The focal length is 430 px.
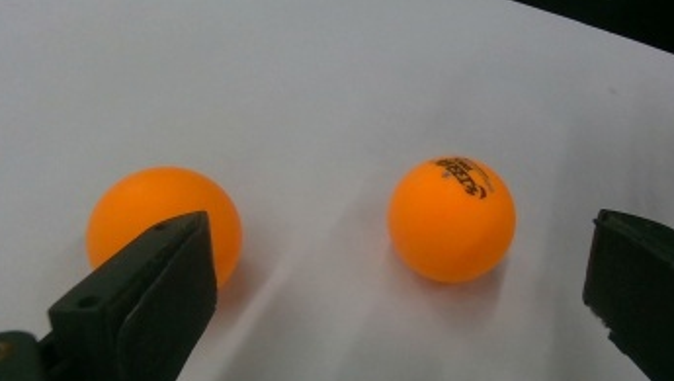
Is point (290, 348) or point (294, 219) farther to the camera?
point (294, 219)

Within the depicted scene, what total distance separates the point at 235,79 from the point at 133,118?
51 mm

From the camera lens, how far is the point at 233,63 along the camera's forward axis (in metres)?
0.22

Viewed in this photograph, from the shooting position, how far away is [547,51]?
26.7 centimetres

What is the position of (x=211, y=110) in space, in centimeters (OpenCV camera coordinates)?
(-5.6, -3.6, 19.3)

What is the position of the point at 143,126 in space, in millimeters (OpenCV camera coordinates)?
(-81, -27, 182)

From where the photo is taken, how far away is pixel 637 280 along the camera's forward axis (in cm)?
6.7

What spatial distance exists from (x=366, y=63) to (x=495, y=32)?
10.4 centimetres

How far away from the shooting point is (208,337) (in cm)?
12.3

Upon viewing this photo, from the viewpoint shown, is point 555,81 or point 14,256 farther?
point 555,81

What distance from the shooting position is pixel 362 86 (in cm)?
21.9

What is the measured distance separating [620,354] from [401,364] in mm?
74

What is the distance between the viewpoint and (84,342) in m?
0.06

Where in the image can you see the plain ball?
(157, 219)

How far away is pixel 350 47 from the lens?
0.24 m

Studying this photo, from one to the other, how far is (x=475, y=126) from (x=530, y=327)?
0.344ft

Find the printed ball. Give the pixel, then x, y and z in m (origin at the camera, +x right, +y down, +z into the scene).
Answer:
(450, 219), at (0.032, 0.008, 0.117)

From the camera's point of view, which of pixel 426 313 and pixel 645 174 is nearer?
pixel 426 313

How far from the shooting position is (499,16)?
295 millimetres
